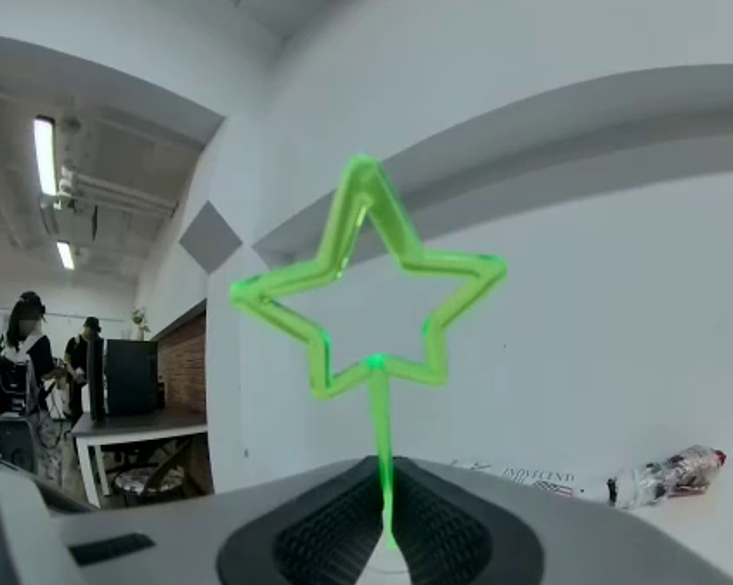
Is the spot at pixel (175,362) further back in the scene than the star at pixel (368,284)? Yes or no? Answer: yes
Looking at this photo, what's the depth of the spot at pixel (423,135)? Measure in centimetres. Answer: 52.9 centimeters
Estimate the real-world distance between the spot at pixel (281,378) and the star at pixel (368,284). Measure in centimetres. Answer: 47.7 centimeters
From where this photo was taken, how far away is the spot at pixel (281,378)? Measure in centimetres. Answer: 89.7 centimeters
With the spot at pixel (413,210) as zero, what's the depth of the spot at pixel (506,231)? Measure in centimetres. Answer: -17.4 centimeters
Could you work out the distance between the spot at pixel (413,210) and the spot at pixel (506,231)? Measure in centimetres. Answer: 26.5 centimeters
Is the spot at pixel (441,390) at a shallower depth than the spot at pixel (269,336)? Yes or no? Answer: yes
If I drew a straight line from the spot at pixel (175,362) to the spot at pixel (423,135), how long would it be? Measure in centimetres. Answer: 271.3 centimeters
